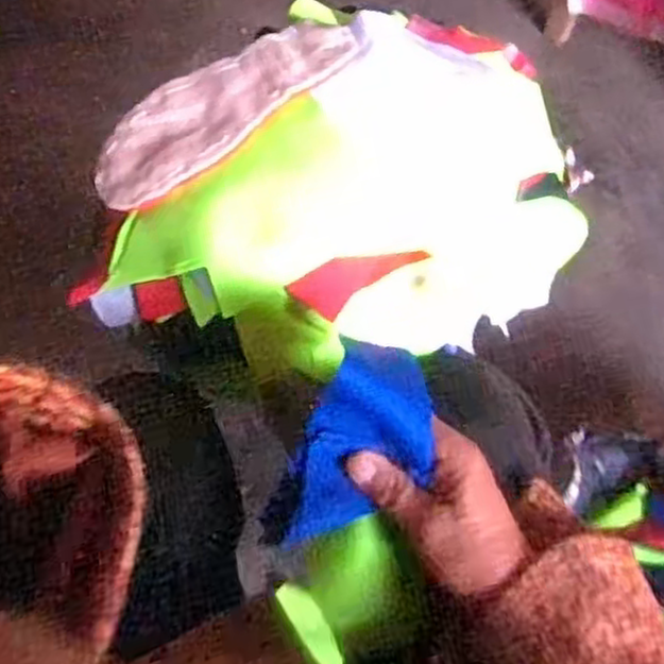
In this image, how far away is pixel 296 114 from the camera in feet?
1.728

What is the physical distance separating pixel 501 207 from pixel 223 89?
223 millimetres

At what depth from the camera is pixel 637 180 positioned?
1.127m

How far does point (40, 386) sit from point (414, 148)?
41.2 centimetres

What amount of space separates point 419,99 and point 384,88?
30 millimetres

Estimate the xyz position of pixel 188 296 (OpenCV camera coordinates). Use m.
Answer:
(-0.095, -0.028, 0.534)

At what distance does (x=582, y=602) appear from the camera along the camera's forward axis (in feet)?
1.438

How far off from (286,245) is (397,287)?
8.3 centimetres

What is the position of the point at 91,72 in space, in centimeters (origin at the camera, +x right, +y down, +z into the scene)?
(-47.6, -51.4, 149.1)

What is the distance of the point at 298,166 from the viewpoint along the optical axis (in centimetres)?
53.7

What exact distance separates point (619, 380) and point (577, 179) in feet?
1.061

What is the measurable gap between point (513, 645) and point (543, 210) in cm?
29.5

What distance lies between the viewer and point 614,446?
898 mm

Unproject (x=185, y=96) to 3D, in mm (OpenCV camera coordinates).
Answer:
(-106, -171, 545)

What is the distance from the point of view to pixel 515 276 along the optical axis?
626 mm

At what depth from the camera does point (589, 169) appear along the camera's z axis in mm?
1120

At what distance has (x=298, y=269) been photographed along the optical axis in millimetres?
549

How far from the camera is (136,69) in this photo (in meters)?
1.484
